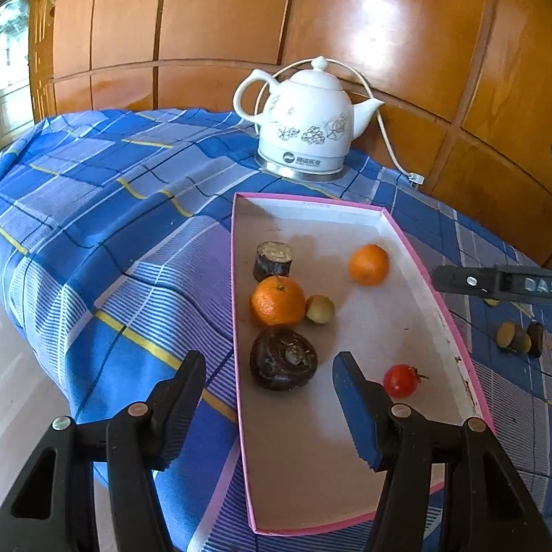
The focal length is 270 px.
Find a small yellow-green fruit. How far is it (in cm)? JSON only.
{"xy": [319, 308], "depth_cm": 20.3}
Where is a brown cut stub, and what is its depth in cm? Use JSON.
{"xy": [273, 260], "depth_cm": 22.3}
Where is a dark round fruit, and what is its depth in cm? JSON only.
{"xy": [283, 365], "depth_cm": 16.4}
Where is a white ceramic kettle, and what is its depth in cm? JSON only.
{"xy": [306, 121], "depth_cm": 33.0}
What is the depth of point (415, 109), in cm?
39.5
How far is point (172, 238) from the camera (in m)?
0.267
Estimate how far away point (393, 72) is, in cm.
36.2
